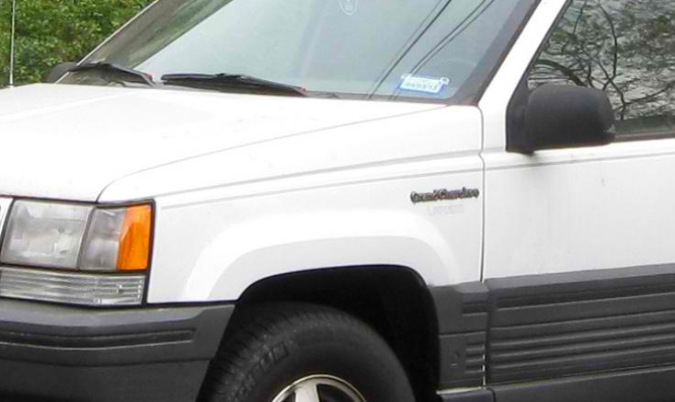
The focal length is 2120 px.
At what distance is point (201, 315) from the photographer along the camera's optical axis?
5184 mm

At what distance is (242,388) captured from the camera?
533 cm

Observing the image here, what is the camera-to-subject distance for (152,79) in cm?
651

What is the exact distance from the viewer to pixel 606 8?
6.41 meters

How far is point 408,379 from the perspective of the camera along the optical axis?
5.91m

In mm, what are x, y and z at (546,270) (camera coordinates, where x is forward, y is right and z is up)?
(6039, 597, -199)

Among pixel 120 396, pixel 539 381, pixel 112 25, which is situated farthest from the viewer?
pixel 112 25

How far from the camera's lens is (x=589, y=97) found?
5.92 metres

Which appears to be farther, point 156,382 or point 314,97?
point 314,97

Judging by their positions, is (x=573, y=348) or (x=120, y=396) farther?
(x=573, y=348)

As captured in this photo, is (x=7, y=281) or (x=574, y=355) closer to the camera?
(x=7, y=281)

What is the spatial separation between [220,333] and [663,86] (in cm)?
194

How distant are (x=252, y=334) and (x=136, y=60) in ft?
5.21

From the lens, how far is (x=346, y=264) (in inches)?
218

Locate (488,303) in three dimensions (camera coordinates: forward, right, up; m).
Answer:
(5.88, 0.42, -0.28)

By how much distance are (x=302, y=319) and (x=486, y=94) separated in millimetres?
923

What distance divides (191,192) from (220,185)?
98 mm

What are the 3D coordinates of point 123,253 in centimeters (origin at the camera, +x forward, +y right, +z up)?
(509, -51, -13)

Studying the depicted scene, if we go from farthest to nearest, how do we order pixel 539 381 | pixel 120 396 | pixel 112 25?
pixel 112 25, pixel 539 381, pixel 120 396

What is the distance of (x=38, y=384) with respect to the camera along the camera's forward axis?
5.06 m

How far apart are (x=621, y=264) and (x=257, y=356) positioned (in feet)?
4.51

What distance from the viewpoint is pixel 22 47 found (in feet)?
38.6

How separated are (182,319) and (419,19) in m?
1.53
